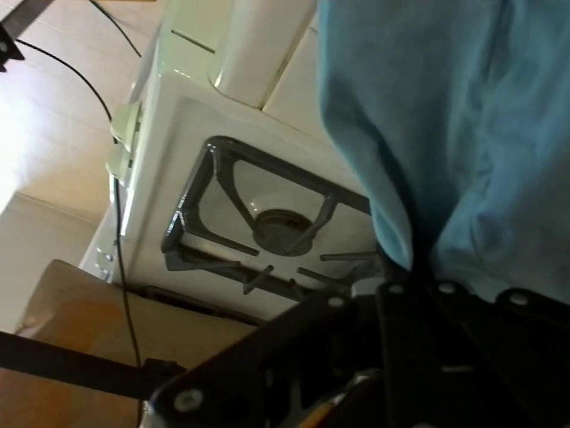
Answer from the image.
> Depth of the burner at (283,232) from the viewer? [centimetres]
Close to 43.2 cm.
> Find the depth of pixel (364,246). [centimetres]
Looks like 44.7 cm.
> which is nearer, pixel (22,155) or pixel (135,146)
Pixel (135,146) is in front.
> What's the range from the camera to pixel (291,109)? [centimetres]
Roughly 31.3 cm from the viewpoint.
